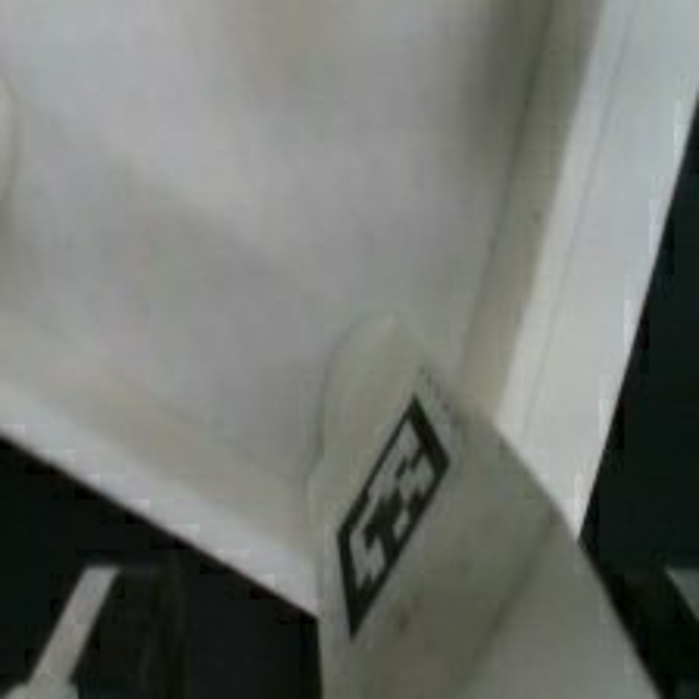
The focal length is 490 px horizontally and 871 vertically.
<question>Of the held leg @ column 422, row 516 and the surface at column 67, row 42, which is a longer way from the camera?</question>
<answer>The surface at column 67, row 42 is farther.</answer>
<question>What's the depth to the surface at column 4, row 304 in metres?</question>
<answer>That's 0.122 metres.</answer>
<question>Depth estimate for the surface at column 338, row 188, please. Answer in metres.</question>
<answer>About 0.132 metres.</answer>
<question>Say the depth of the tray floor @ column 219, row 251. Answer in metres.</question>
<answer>0.129 metres from the camera.</answer>
